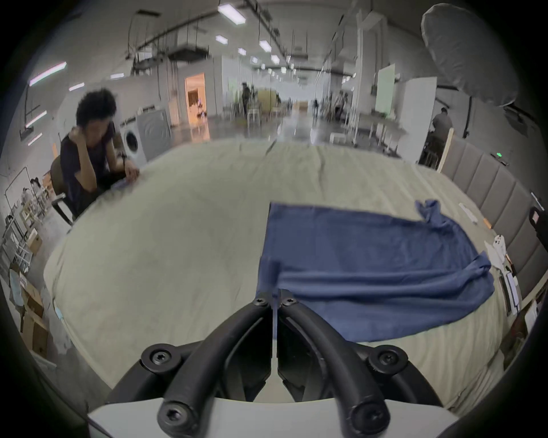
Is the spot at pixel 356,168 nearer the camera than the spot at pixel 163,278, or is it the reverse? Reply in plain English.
Comparing how far the spot at pixel 356,168 and the spot at pixel 163,278 are from the camera, the nearer is the spot at pixel 163,278.
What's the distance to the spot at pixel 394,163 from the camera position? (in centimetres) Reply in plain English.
The spot at pixel 394,163 appears at a camera distance of 72.2 centimetres.
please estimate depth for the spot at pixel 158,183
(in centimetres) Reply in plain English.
From where the picture was taken, the spot at pixel 158,183 is about 48.8 centimetres away.
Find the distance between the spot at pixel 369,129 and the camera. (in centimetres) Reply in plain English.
The z-distance from the camera to the spot at pixel 369,129 is 398.4 centimetres.
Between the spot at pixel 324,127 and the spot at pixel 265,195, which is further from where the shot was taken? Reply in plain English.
Given the spot at pixel 265,195 and the spot at pixel 324,127, the farther one from the lens is the spot at pixel 324,127.
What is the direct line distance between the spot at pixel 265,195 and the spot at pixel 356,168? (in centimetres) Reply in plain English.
Measured point to point, the spot at pixel 265,195 and the spot at pixel 356,168 are 42.4 centimetres apart.
